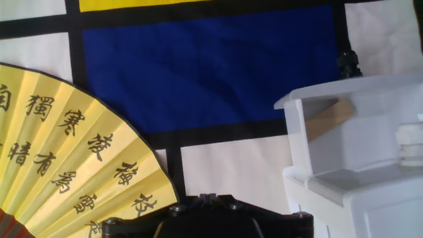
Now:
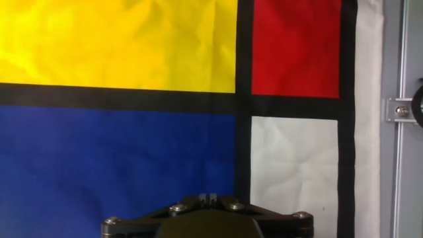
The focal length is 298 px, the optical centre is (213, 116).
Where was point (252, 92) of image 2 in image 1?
out of view
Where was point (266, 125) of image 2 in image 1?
[357, 10]
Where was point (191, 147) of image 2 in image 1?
[299, 37]
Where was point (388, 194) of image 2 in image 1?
out of view
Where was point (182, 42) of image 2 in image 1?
out of view
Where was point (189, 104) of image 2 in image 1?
[291, 2]
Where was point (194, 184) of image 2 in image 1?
[307, 66]
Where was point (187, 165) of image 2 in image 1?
[298, 52]
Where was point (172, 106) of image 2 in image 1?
[278, 5]
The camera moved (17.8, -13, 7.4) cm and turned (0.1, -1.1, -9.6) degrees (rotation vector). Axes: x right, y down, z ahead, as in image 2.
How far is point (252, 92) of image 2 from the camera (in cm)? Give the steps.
In image 1: out of view, so can't triangulate
Depth ≈ 36.5 cm
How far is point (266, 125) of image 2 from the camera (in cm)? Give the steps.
In image 1: (357, 10)
Lens distortion: small
With the camera's turn undone = (357, 10) rotated by (-0.1, 1.1, 9.6) degrees = (380, 36)
Parallax in x = 380 − 266 = 114 px
Pixels from centre = 380 − 213 = 167 px
Depth = (focal length × move right − pixels from centre × move ahead) ÷ parallax = (298 × 17.8 − 167 × 7.4) ÷ 114 = (5304.4 − 1235.8) ÷ 114 = 4068.6 ÷ 114 = 35.7 cm
